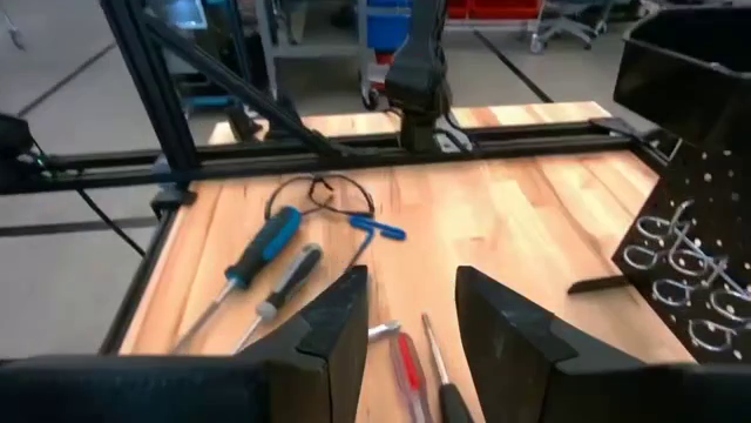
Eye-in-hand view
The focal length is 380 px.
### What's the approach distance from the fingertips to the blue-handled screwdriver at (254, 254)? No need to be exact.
29cm

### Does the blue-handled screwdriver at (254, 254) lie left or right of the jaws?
left

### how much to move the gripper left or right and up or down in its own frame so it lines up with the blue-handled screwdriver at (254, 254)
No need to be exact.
15cm to the left, 14cm down

